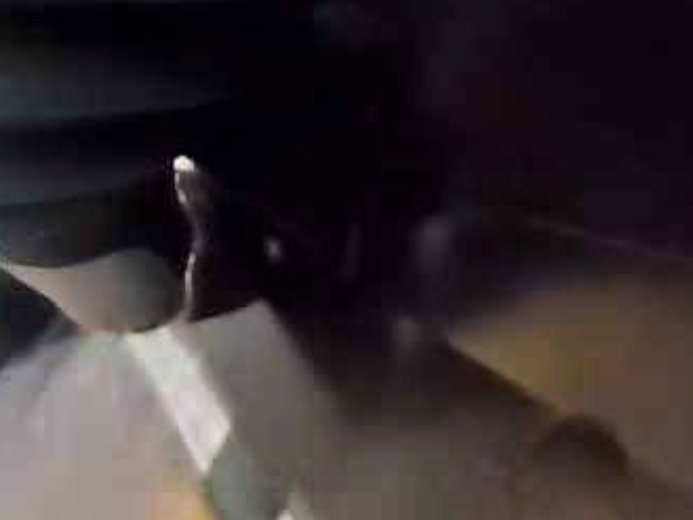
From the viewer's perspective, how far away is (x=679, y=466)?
0.06 metres

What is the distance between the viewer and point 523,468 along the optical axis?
0.248ft

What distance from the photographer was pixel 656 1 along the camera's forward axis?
5.8 cm

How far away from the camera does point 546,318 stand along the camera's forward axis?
0.08 meters

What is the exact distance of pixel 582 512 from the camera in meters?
0.07

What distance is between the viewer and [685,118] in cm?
6.0

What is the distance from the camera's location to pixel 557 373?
7.5 centimetres

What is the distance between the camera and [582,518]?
0.07m
